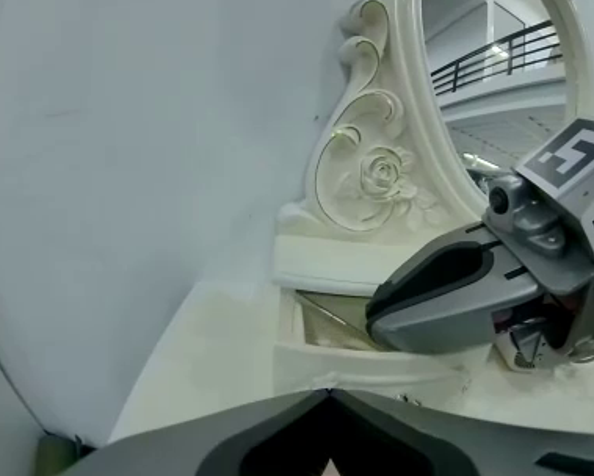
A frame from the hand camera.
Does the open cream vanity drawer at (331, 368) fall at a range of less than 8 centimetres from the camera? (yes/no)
no
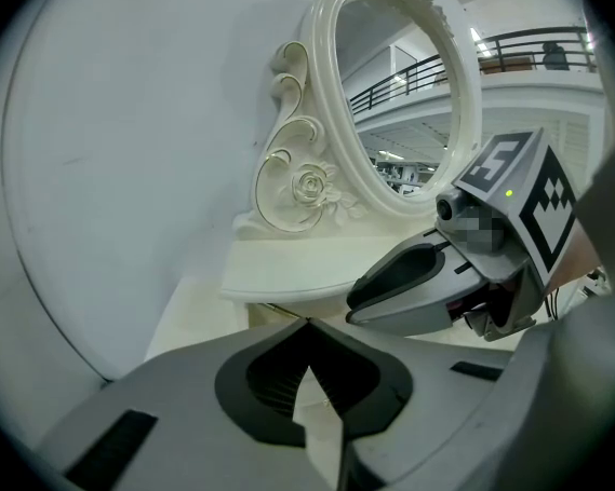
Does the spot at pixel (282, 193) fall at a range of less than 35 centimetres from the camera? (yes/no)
yes
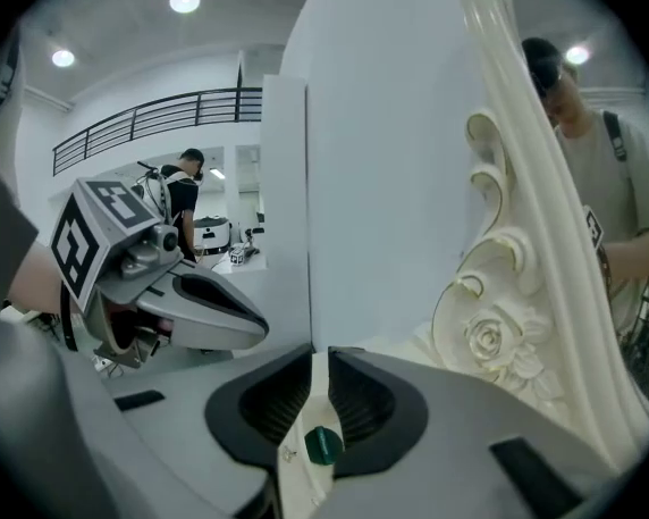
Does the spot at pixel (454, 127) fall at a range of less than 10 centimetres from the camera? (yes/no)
no
